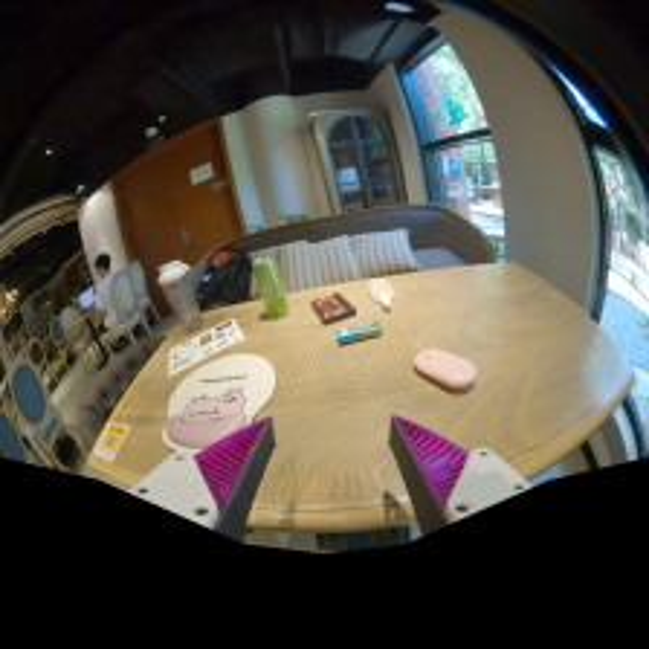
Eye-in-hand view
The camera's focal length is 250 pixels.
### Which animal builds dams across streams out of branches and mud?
Beavers build dams across streams out of branches and mud.

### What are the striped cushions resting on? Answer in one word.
Sofa

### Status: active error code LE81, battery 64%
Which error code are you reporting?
The error code is LE81.

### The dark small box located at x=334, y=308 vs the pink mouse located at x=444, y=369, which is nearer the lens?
the pink mouse

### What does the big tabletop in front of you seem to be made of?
It seems to be made of light-coloured wood.

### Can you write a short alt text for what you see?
A robot gripper with purple-lined fingers faces a table of small items in a café-like room with a sofa and large windows.

